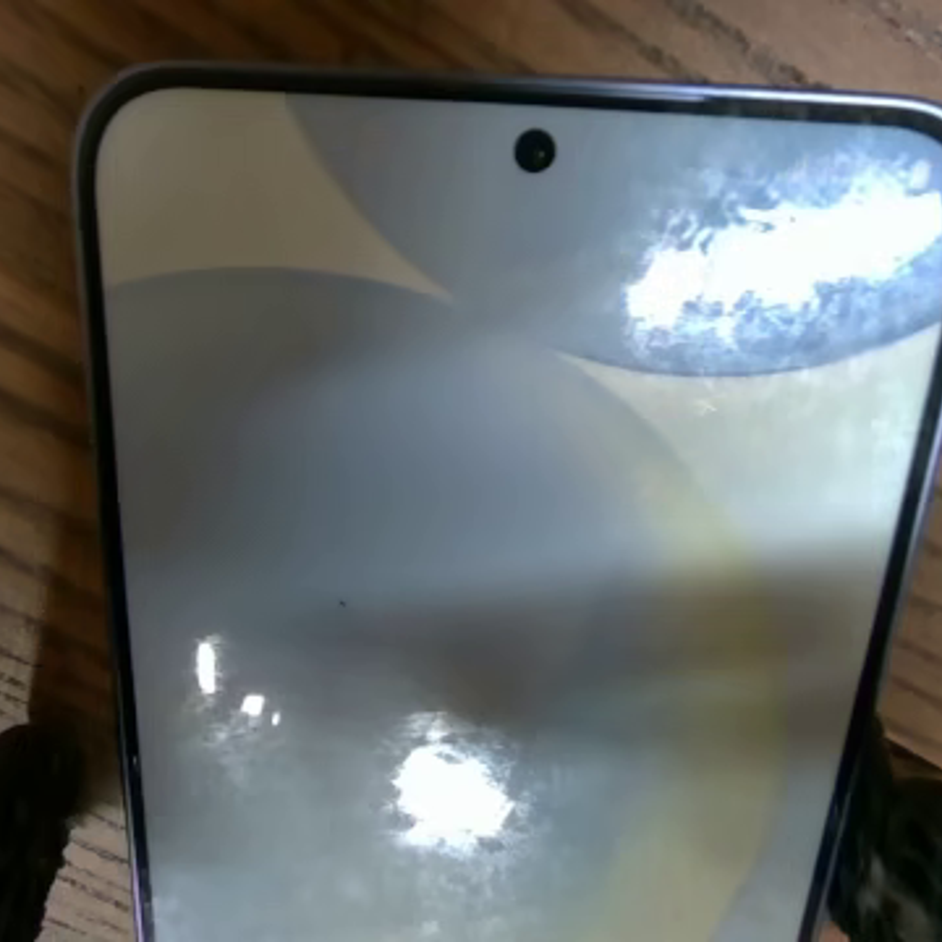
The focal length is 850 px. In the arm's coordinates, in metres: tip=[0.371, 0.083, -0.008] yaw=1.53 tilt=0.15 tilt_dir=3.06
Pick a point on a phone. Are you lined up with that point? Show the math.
Phone: at (532, 325)
Where the gripper would land: (445, 773)
Offset right in the picture ≈ 0.007 m
Offset up in the picture ≈ 0.050 m
Picture right, in the arm's axes = (cos(yaw), sin(yaw)) = (cos(1.53), sin(1.53)) = (0.041, 0.999)
Picture up, in the arm's axes = (-sin(yaw), cos(yaw)) = (-0.999, 0.041)
Move = offset right × picture right + offset up × picture up = 0.007 × (0.041, 0.999) + 0.050 × (-0.999, 0.041) = (-0.050, 0.009) m
Goal = tip + move = (0.371, 0.083) + (-0.050, 0.009) = (0.321, 0.092) m
Distance to move = √((-0.050)² + 0.009²) = 0.051 m
Lined up (within 0.02 m)? 0.051 ≥ 0.02, so no
